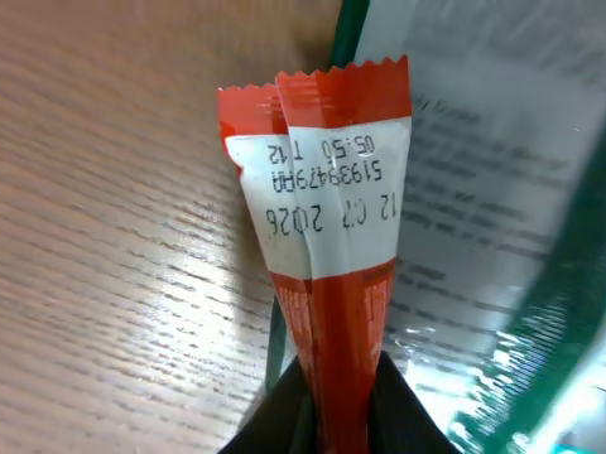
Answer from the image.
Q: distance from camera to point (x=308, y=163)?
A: approx. 2.8 inches
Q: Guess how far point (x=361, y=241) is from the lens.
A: approx. 2.8 inches
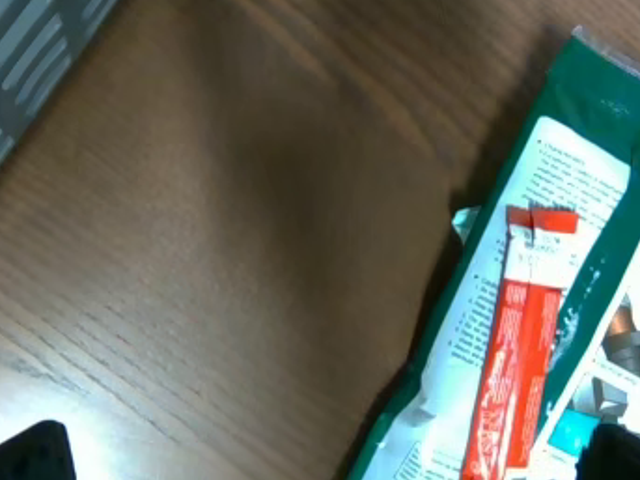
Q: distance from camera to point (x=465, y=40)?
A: approx. 12.2 inches
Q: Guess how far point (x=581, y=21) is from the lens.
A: approx. 12.8 inches
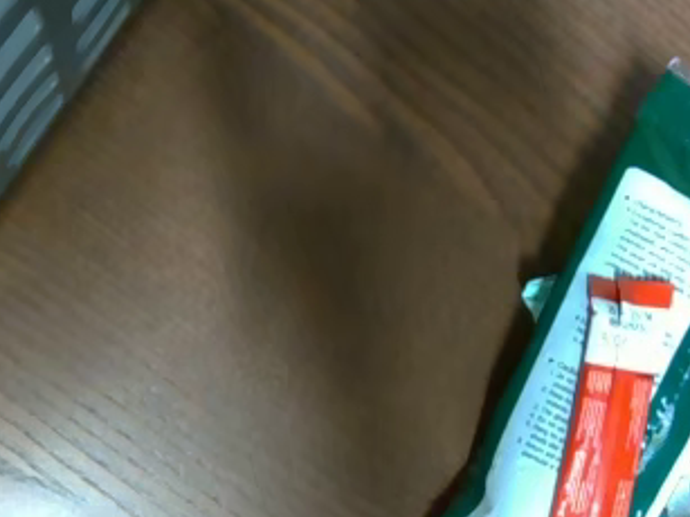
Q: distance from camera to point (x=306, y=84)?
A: approx. 11.6 inches
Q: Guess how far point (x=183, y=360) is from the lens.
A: approx. 10.7 inches
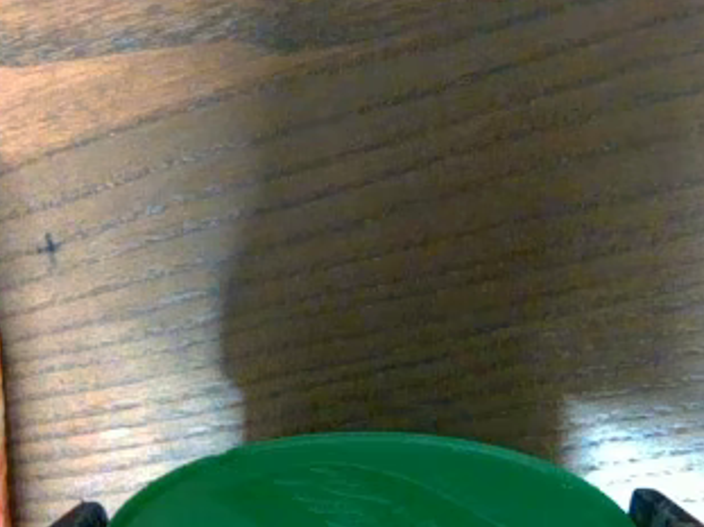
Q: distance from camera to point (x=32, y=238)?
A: approx. 5.2 inches
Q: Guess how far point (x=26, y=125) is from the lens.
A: approx. 5.0 inches
